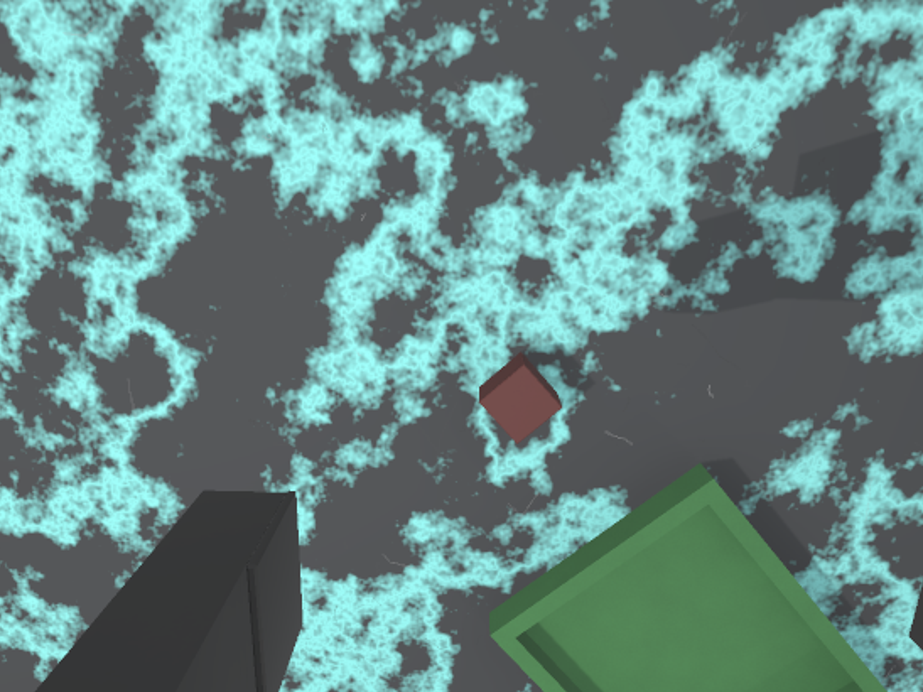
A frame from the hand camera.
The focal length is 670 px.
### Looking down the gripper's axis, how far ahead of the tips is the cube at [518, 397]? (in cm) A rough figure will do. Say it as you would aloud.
Eleven centimetres.

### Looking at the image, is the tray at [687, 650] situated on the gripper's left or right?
Right.

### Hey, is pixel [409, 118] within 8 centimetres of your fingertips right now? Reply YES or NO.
NO.

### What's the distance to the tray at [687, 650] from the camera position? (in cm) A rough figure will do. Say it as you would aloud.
Twenty-five centimetres.

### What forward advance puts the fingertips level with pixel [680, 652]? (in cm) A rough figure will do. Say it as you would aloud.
Thirteen centimetres.

